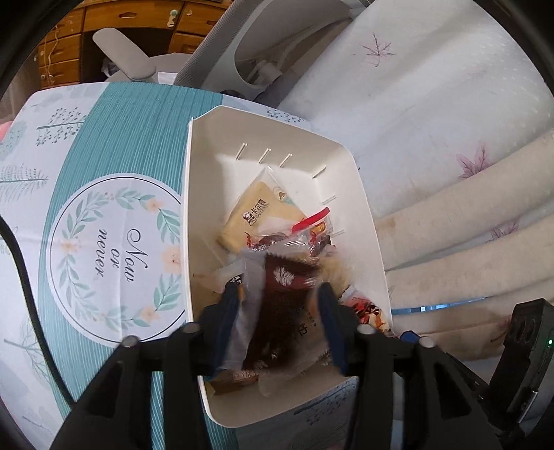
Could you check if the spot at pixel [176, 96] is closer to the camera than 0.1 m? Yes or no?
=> no
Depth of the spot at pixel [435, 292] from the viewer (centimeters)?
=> 20.3 cm
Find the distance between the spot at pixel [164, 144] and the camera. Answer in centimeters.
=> 25.4 cm
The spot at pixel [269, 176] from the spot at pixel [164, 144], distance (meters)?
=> 0.161 m
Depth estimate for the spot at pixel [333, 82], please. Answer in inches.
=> 13.1 in
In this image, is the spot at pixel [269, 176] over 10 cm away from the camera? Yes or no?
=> yes
